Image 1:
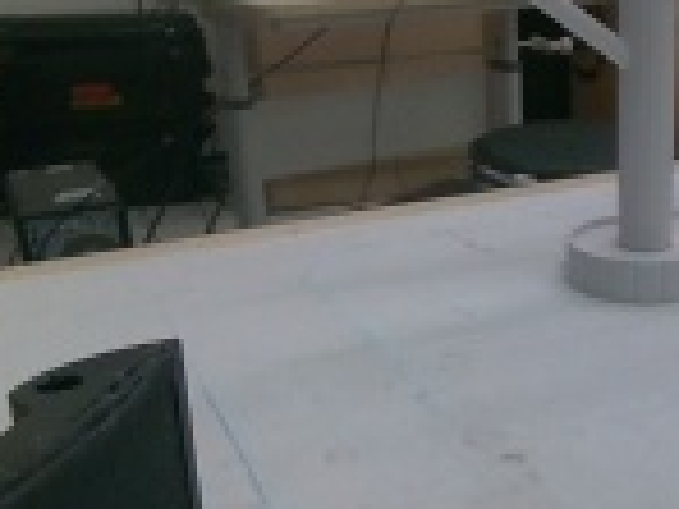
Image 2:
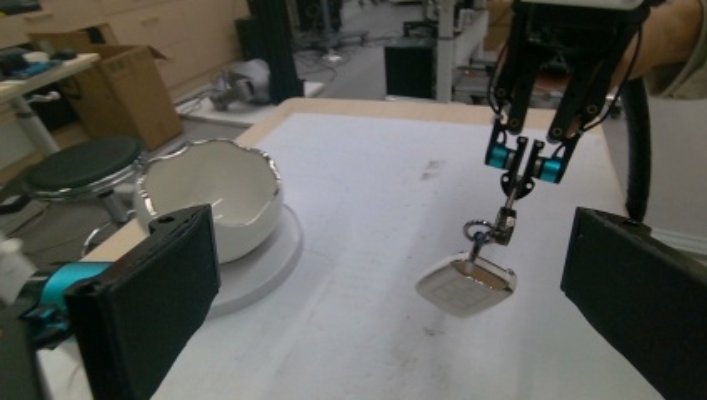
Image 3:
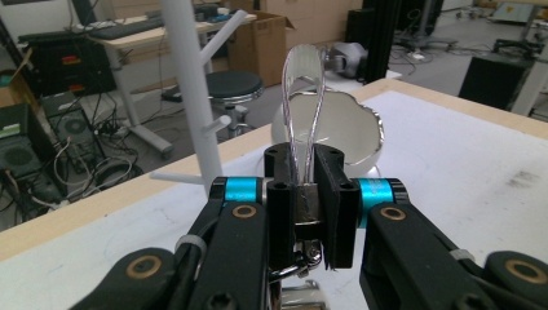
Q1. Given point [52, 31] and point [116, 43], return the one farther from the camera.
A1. Point [52, 31] is farther.

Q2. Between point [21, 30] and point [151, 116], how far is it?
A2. Looks like 1.42 meters.

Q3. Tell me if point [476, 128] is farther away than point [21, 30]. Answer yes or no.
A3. no

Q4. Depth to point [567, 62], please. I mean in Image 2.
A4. The depth is 0.22 meters.

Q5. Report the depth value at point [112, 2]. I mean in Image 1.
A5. Close to 3.19 meters.

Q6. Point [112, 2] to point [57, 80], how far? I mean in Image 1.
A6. It's about 0.53 meters.

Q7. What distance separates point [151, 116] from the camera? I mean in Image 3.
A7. The camera is 2.04 meters from point [151, 116].

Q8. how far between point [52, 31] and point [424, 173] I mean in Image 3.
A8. 2.81 meters

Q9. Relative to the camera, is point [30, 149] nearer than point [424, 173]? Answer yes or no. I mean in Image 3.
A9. no

